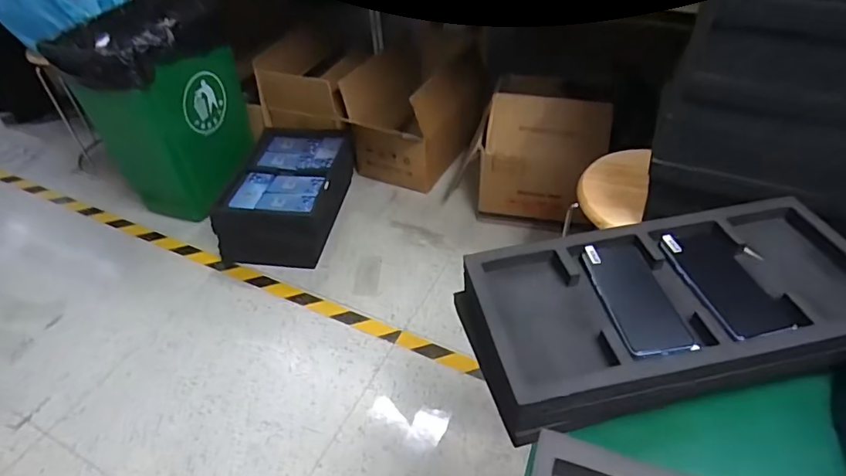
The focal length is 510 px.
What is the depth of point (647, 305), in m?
0.630
